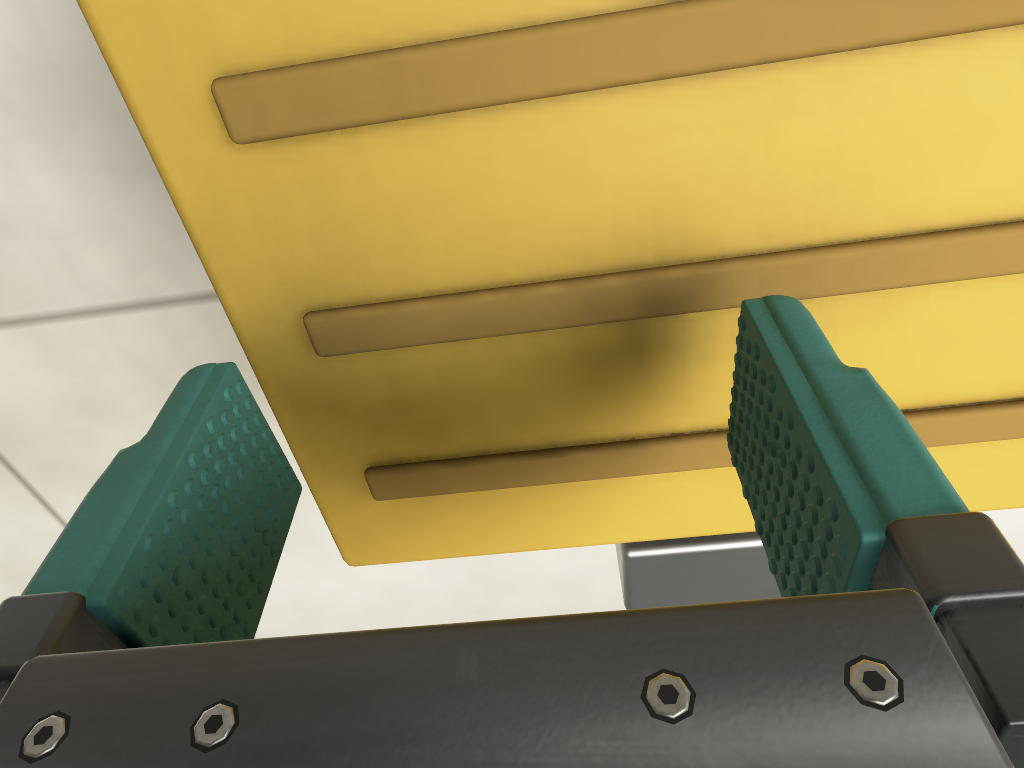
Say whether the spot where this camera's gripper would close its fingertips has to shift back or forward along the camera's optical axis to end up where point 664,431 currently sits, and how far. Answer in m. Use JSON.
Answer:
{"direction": "forward", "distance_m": 0.039}

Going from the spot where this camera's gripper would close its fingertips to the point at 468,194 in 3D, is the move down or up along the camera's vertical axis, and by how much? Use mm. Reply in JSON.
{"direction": "up", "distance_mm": 43}

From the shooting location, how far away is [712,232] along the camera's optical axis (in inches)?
5.38

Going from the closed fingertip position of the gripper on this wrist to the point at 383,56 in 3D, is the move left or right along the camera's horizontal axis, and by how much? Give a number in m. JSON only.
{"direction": "left", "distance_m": 0.019}

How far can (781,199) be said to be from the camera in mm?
132

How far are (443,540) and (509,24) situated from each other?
14.1 cm

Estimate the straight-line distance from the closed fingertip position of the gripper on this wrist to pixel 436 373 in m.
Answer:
0.033

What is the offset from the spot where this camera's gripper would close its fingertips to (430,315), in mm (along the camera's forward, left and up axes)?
(13, 15, 20)

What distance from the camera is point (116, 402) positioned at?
13.78 inches

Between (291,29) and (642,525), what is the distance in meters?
0.153

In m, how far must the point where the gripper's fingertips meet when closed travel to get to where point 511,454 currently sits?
0.044

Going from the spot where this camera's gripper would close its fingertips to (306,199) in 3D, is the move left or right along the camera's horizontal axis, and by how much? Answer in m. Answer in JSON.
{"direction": "left", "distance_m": 0.039}

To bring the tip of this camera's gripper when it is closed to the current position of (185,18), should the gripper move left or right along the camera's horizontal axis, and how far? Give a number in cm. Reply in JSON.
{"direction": "left", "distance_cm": 5.4}

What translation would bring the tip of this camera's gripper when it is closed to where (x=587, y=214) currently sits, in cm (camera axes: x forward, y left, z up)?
(0.3, -1.9, 4.0)

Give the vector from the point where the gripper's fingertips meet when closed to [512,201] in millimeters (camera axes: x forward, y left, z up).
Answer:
(2, -4, 42)

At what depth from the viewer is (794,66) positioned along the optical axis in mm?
117

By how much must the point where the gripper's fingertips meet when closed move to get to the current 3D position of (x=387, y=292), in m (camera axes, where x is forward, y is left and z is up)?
(0.015, 0.025, 0.025)

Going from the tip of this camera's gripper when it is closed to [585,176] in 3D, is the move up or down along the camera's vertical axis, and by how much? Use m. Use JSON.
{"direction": "up", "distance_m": 0.046}

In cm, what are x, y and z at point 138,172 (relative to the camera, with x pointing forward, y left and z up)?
(26.7, 15.5, 8.8)

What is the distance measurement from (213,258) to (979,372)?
0.183 meters
